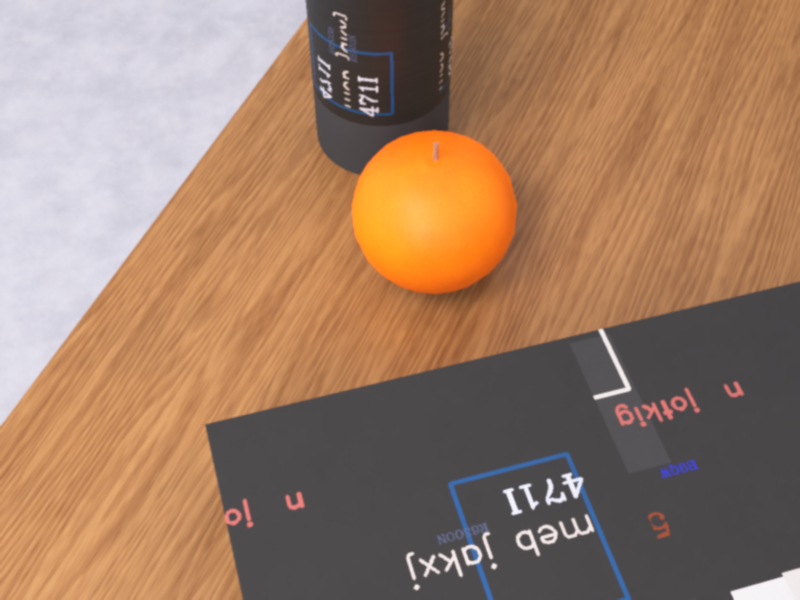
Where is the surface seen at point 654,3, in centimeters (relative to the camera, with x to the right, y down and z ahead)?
(16.2, -18.8, 75.9)

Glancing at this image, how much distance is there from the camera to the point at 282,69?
0.724 m

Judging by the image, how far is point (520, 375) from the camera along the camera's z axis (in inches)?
20.58

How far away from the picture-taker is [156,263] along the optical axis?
0.632 m

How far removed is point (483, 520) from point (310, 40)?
0.914 ft

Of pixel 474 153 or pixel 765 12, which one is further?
pixel 765 12

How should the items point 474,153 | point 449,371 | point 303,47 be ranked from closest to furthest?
1. point 449,371
2. point 474,153
3. point 303,47

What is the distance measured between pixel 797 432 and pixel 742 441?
2.4cm

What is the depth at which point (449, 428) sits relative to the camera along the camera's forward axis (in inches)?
19.95

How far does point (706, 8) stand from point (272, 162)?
0.975 ft

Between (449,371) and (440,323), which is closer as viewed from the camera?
(449,371)

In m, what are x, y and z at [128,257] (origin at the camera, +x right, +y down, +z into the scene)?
(-0.144, -0.023, 0.635)

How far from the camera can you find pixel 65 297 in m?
1.799

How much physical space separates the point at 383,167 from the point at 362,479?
163 mm

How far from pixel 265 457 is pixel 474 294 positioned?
0.167 meters

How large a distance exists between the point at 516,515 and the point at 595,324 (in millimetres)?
154

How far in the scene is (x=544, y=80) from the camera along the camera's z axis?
716 millimetres

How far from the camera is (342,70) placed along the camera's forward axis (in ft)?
2.010

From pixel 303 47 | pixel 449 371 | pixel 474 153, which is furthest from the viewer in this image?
pixel 303 47

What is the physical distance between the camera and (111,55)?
83.83 inches

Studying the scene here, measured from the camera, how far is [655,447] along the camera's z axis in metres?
0.500

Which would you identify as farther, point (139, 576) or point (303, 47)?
point (303, 47)

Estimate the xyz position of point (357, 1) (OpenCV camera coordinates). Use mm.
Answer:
(-20, -143, 573)
